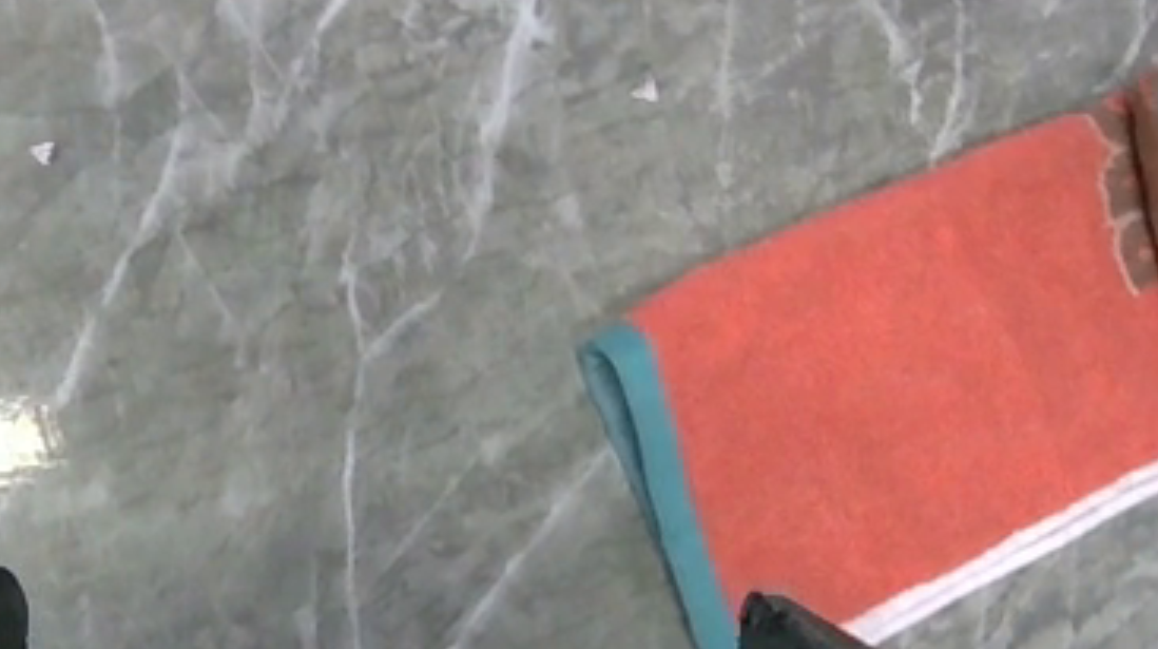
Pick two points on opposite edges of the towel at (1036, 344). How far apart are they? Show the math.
Actual span ≈ 12.9 cm
Opposite edges: (958, 159), (1109, 515)
Apparent span = √((1109 - 958)² + (515 - 159)²) = 387 px
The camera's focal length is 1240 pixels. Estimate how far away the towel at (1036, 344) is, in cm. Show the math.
Depth = focal length × actual span / apparent span = 1240 × 12.9 / 387 = 41.3 cm
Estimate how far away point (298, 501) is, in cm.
34.2
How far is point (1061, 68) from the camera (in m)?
0.420
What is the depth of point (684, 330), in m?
0.369
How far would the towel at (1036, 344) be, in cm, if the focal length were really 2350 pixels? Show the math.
Depth = focal length × actual span / apparent span = 2350 × 12.9 / 387 = 78.3 cm
